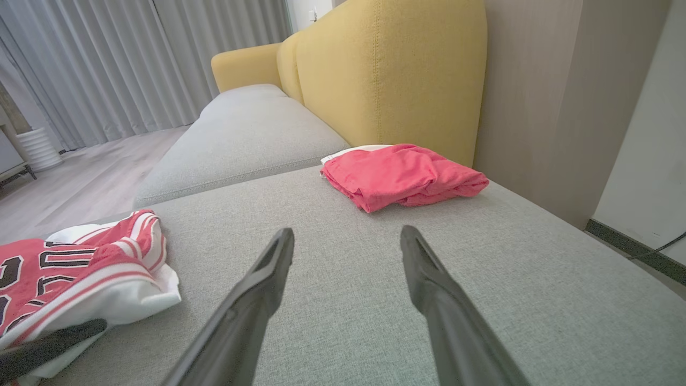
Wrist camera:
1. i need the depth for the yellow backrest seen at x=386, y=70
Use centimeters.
Approx. 56.3cm.
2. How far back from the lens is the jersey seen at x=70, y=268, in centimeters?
Approx. 24.8cm.
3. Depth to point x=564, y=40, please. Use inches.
Approx. 18.2in.
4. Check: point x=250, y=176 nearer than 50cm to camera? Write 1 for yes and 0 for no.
0
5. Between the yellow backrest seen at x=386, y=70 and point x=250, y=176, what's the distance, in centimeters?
Approx. 38.3cm.
